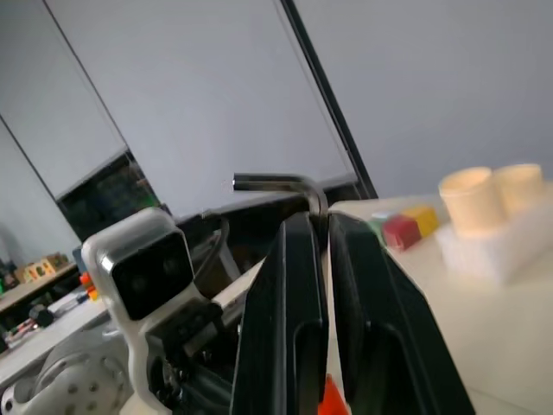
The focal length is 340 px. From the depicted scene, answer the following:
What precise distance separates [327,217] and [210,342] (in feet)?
0.334

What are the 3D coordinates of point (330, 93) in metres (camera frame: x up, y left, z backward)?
(0.331, -0.170, -1.003)

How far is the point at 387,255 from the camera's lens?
73 mm

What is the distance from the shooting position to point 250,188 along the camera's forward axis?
121 millimetres

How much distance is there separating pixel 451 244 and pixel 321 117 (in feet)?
2.393

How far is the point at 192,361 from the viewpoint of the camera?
157mm

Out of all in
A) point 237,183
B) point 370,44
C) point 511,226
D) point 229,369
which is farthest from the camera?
point 370,44

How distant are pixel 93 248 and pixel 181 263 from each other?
41mm

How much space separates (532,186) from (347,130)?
0.670 meters

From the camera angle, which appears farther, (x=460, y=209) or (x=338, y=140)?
(x=338, y=140)

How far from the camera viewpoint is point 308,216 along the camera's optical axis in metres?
0.095

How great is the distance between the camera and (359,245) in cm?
7.5

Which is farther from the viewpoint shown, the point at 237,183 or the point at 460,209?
the point at 460,209

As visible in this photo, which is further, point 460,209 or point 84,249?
point 460,209

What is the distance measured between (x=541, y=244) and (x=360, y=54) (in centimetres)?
66.4

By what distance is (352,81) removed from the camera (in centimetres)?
93.2

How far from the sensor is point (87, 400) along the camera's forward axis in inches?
8.26

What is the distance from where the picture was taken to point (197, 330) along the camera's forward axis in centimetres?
16.4

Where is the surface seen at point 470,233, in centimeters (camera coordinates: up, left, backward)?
(-3.0, -22.6, -38.7)

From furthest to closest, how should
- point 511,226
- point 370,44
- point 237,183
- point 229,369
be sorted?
point 370,44 → point 511,226 → point 229,369 → point 237,183

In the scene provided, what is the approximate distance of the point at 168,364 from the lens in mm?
157

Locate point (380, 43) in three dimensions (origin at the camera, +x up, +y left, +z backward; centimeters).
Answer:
(40.1, -26.6, -83.6)
